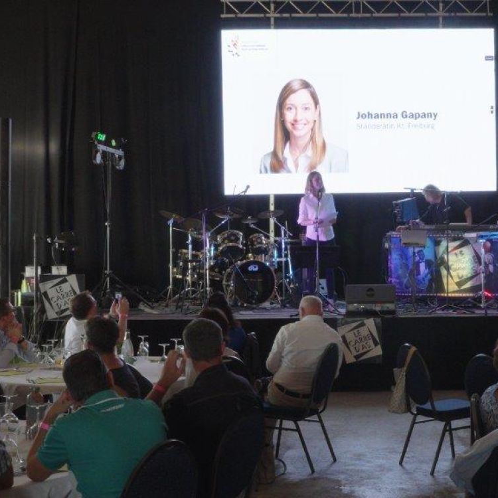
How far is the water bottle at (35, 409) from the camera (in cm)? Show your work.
Edge pixels: (35, 386), (35, 423)
Actual span ≈ 16.4 cm
Span in the image = 423 - 386 = 37 px
Focal length ≈ 910 px
Depth = focal length * actual span / span in the image = 910 * 16.4 / 37 = 403.4 cm
